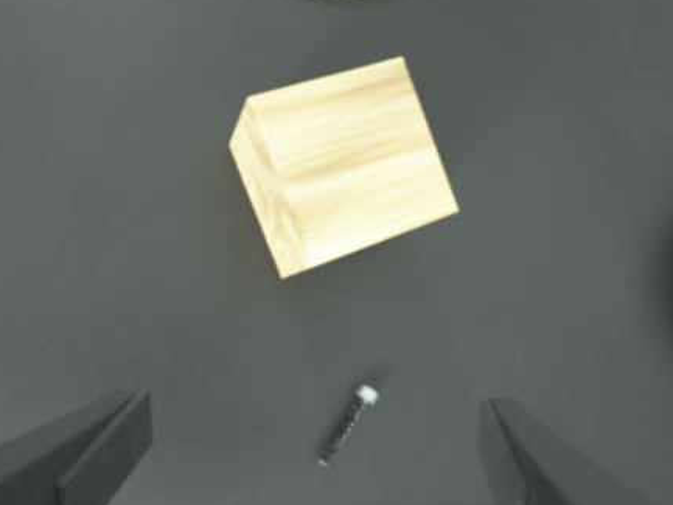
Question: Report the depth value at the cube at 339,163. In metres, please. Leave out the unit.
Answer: 0.164

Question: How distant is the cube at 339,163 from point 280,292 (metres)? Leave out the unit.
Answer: 0.057

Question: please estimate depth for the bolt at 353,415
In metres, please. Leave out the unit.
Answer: 0.200

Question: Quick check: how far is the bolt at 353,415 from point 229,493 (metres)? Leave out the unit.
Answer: 0.046

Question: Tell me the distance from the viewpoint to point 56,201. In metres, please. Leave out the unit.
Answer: 0.188

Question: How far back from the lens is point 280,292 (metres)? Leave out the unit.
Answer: 0.203

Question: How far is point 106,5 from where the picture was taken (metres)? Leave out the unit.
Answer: 0.199

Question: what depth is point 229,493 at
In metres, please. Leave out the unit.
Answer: 0.191

